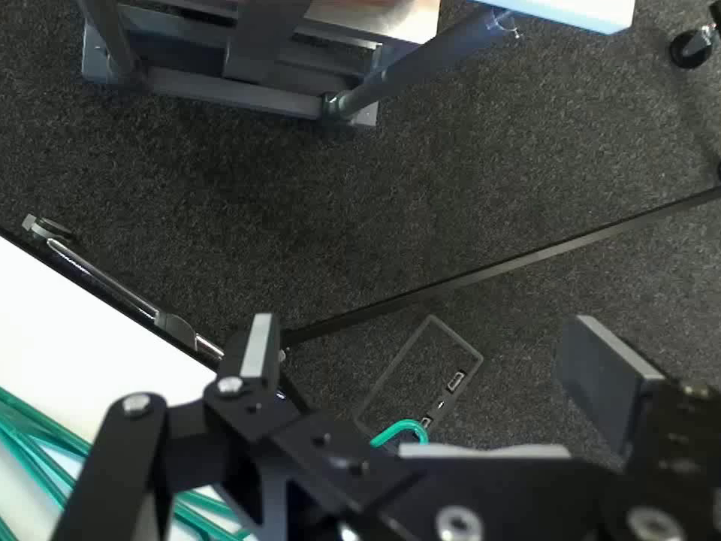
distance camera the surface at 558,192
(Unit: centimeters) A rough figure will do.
~144cm
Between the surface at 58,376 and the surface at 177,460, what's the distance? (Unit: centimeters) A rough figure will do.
~35cm
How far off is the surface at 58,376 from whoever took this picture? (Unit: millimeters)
~385mm
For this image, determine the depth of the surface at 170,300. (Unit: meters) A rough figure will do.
~1.12m
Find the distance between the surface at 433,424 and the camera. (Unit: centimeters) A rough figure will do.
~139cm
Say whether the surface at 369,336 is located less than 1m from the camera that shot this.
No
